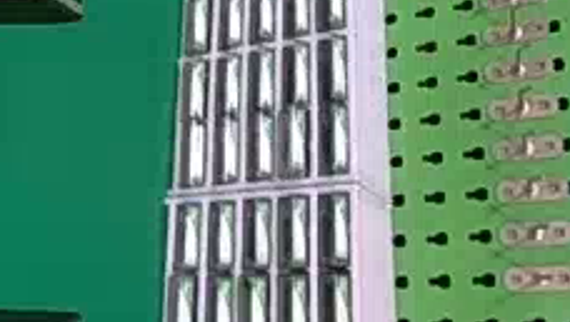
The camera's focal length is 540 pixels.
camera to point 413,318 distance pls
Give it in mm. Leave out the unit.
618

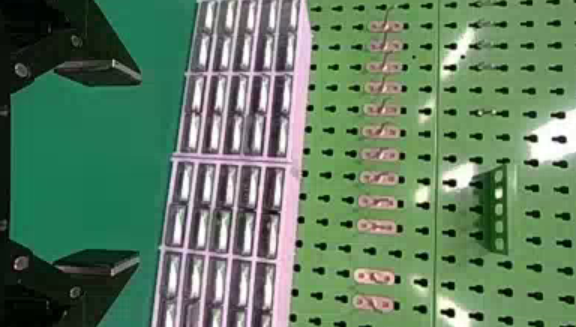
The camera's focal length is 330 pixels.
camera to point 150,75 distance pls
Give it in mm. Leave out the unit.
522

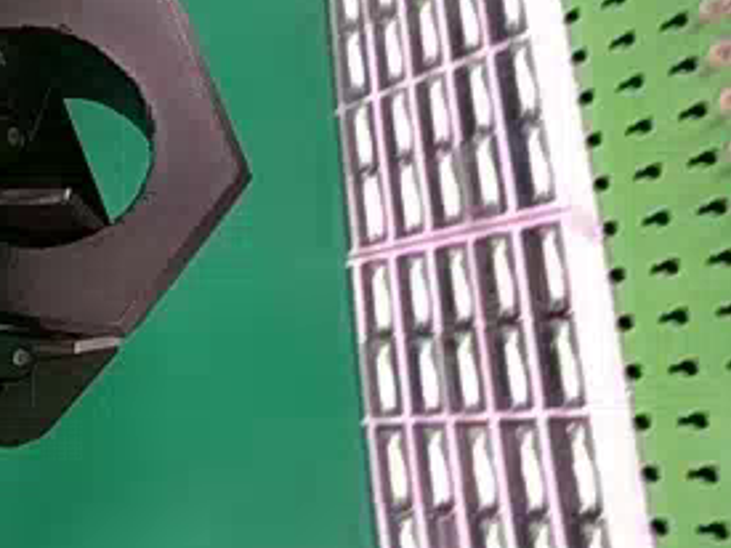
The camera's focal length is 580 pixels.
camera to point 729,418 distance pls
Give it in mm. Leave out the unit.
533

